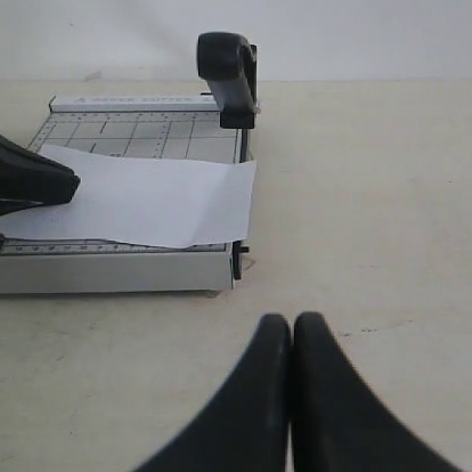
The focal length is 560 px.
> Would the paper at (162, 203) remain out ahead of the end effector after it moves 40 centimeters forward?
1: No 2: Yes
1
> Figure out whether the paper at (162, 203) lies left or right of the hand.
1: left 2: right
1
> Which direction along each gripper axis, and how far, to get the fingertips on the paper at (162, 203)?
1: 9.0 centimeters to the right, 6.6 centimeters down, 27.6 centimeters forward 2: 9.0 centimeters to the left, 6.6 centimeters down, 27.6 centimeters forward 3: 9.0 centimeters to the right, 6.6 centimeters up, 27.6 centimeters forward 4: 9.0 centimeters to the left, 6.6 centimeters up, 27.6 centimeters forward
2
